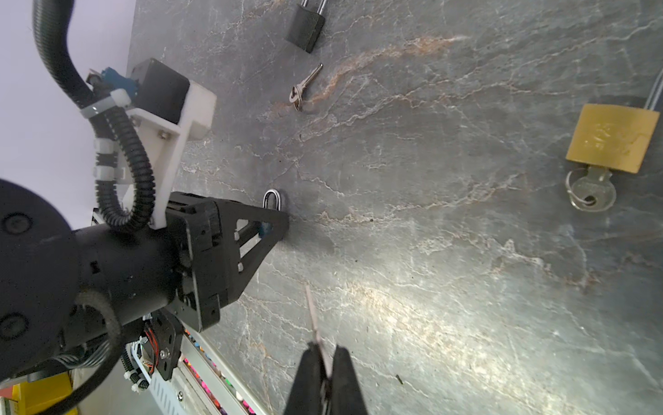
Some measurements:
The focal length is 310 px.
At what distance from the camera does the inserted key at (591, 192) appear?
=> Around 14.0 centimetres
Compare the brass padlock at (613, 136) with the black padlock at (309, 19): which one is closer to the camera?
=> The brass padlock
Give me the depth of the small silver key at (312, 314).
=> Around 24.0 centimetres
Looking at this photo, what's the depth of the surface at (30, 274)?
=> Around 9.2 centimetres
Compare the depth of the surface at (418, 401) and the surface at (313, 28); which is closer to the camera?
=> The surface at (418, 401)
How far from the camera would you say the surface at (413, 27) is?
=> Around 19.8 centimetres
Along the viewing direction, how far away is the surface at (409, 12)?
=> Around 19.9 centimetres
